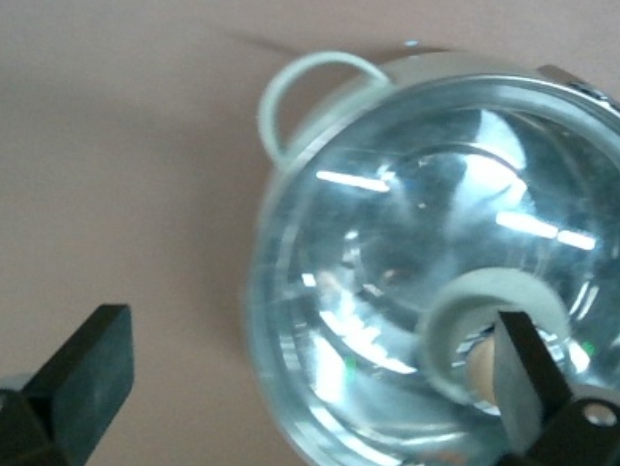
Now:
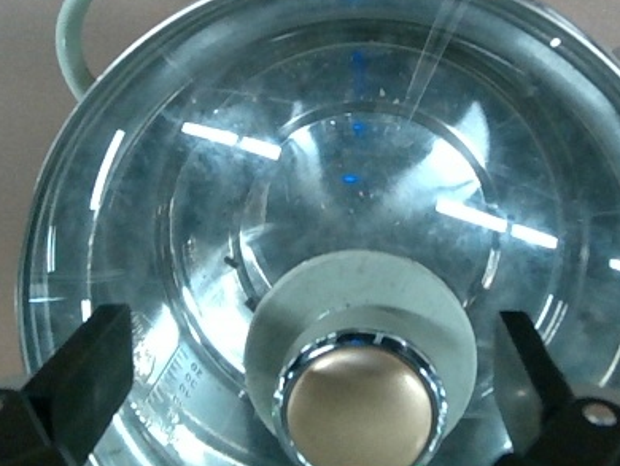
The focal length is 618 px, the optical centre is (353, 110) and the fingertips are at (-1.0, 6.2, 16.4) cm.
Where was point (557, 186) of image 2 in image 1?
[592, 202]
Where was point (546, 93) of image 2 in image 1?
[581, 137]
